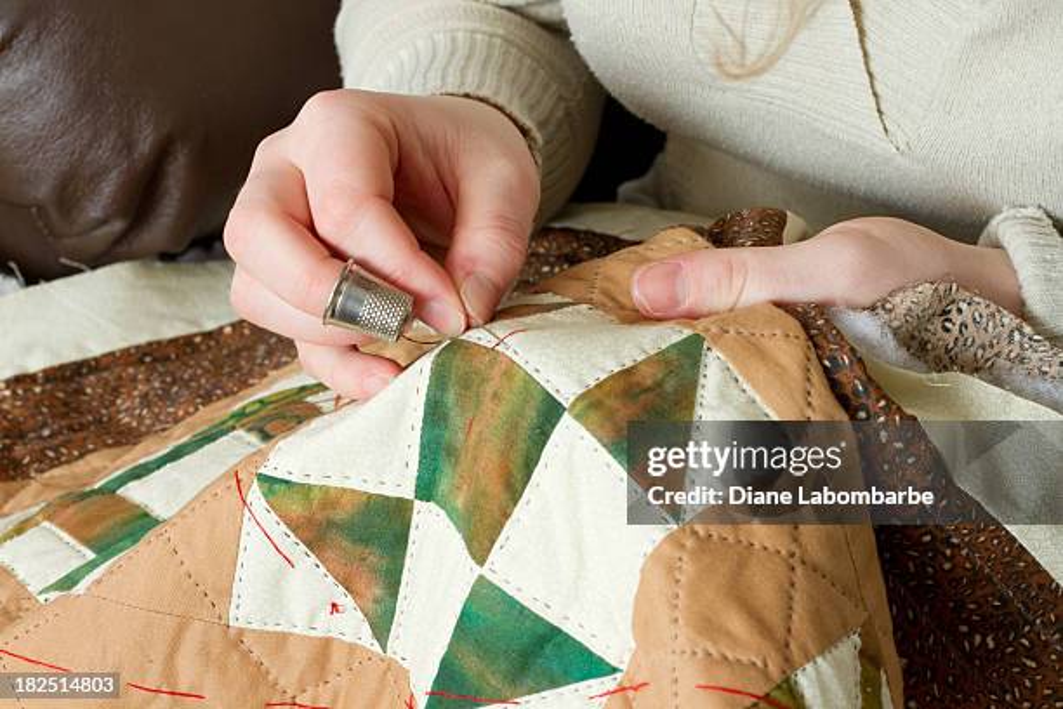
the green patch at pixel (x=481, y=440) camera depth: 44.8 centimeters
